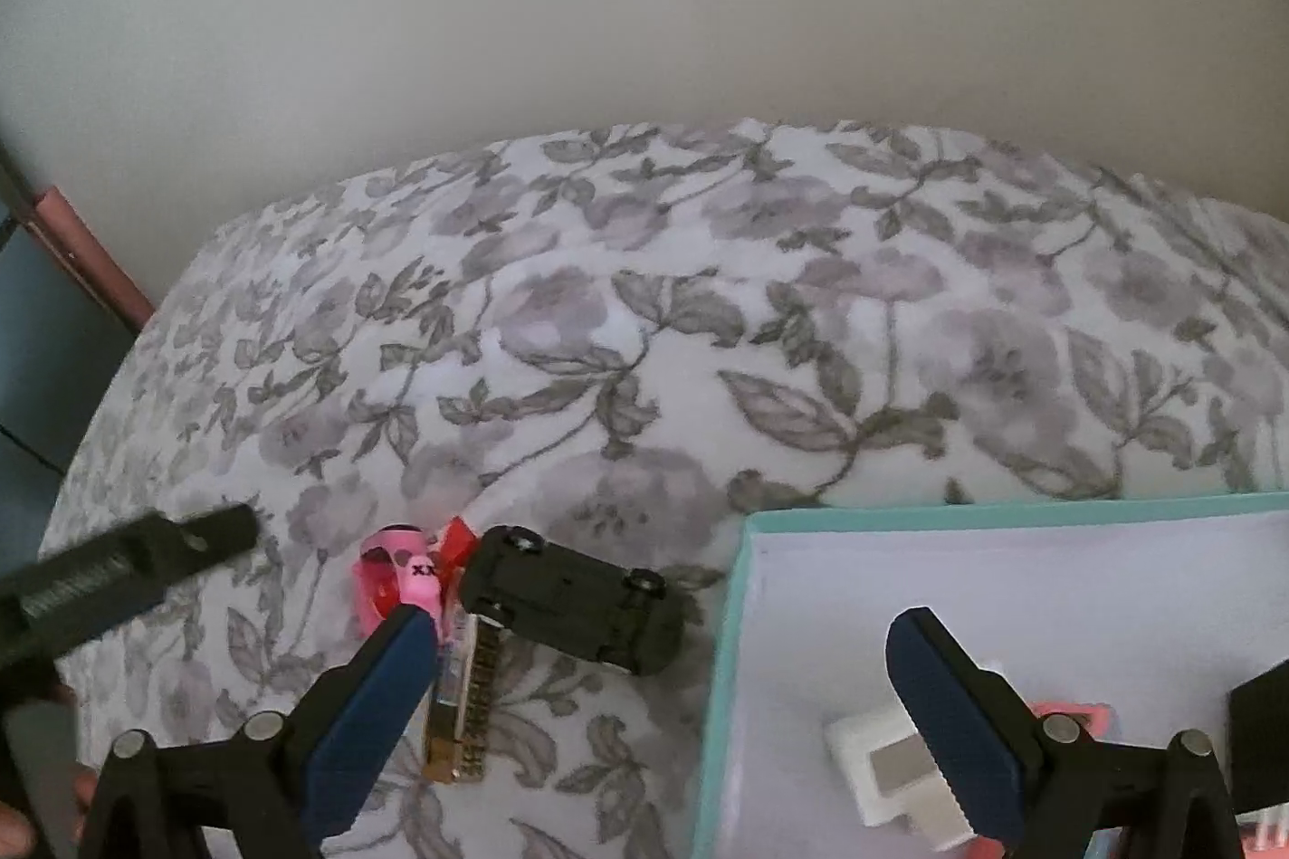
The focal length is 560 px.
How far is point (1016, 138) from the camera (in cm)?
29.5
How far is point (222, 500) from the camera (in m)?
0.280
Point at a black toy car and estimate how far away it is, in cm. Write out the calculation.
Pixel: (554, 595)
Edge pixels: (467, 565), (682, 636)
Size in pixels = √((682 - 467)² + (636 - 565)²) = 226 px
Physical size ≈ 7.6 cm
Depth = focal length × physical size / size in pixels = 560 × 7.6 / 226 = 18.8 cm
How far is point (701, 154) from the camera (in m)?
0.320
